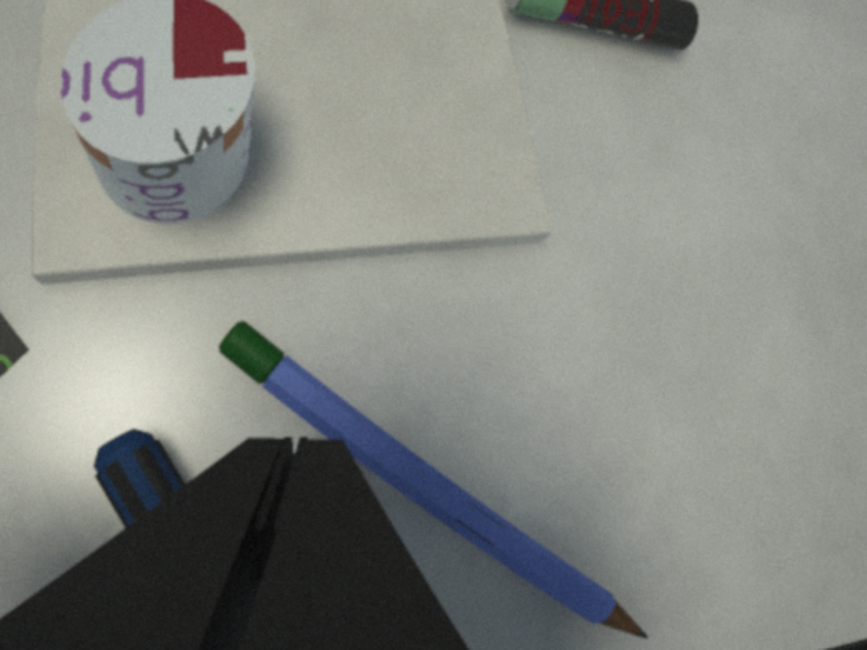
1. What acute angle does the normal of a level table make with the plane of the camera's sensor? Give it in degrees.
About 72°.
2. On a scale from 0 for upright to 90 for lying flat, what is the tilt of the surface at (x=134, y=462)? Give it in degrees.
About 83°.
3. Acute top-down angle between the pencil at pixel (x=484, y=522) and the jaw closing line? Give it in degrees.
About 37°.
